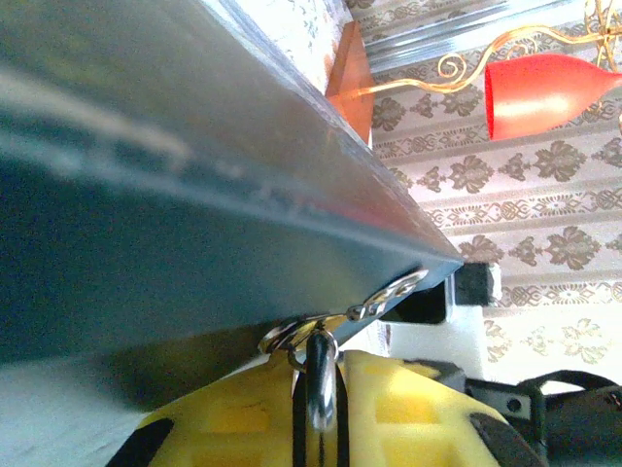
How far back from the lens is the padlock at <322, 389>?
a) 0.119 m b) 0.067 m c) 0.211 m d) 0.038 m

b) 0.067 m

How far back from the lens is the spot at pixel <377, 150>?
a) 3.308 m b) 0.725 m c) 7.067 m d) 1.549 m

b) 0.725 m

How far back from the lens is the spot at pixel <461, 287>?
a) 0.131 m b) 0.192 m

b) 0.192 m

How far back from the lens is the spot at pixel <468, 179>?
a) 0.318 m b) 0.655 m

b) 0.655 m

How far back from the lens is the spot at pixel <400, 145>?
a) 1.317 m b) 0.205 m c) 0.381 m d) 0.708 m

d) 0.708 m

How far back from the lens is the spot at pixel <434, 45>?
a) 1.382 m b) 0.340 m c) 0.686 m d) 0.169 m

c) 0.686 m

